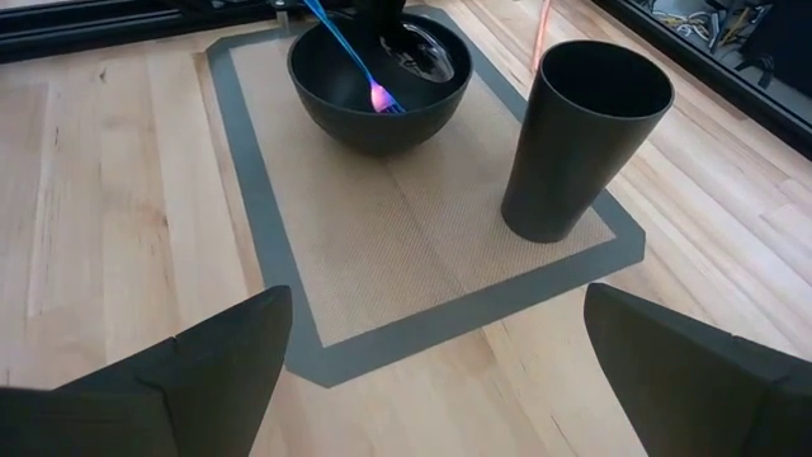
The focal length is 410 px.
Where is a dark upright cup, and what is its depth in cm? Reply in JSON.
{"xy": [584, 141], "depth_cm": 23.3}
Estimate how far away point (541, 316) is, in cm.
28.9
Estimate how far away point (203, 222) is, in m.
0.323
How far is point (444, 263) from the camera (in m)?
0.310
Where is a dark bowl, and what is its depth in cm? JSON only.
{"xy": [333, 121], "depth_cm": 30.7}
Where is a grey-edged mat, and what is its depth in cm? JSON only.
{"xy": [255, 191], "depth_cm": 34.3}
